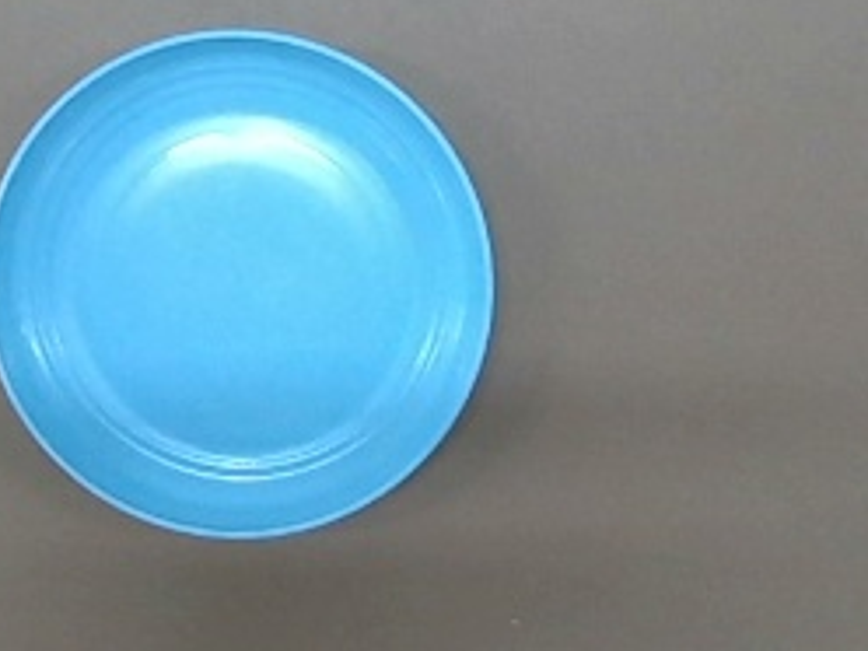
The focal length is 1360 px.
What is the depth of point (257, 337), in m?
0.544
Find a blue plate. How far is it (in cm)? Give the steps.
Position in the image: (239, 239)
Edges: (238, 33), (238, 537)
Size in the image = 537 − 33 = 504 px
True size ≈ 19.7 cm
Distance = focal length × true size / size in the image = 1360 × 19.7 / 504 = 53.2 cm
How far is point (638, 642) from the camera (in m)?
0.560
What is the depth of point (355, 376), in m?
0.543
